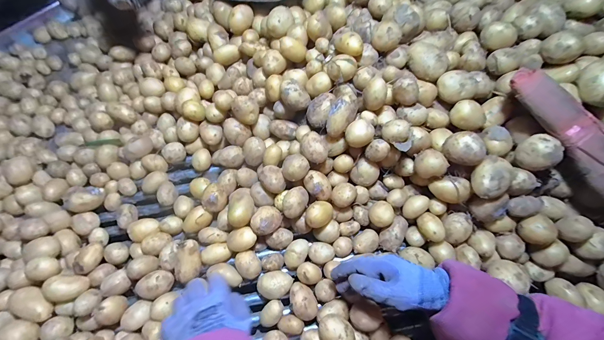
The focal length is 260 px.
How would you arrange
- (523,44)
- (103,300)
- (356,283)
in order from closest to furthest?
(356,283), (103,300), (523,44)

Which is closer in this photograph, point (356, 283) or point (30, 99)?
point (356, 283)

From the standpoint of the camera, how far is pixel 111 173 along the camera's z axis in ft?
1.626

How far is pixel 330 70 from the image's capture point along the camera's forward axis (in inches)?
17.14

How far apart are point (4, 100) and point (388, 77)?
79.2 centimetres

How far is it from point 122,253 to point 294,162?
318 millimetres

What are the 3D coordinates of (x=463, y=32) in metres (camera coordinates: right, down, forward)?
(0.314, -0.268, 0.512)

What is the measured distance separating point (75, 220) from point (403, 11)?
0.658 m

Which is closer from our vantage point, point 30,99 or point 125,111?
point 125,111

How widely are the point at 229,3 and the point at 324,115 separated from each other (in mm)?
366

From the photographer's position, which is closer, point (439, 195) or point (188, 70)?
point (439, 195)

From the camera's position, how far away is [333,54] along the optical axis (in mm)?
482

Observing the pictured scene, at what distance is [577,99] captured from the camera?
0.384 metres

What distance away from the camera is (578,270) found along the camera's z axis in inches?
16.12

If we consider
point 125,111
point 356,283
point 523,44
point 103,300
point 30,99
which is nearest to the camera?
point 356,283

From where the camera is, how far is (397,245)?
425mm

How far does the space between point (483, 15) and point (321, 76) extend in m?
0.340

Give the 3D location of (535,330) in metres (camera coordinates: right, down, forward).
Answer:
(0.254, 0.174, 0.285)

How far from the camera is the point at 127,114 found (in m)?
0.505

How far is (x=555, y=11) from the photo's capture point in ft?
1.405

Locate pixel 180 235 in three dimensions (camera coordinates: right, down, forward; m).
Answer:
(-0.215, 0.116, 0.463)

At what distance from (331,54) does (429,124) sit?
21.5 centimetres

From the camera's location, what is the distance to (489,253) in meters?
0.407
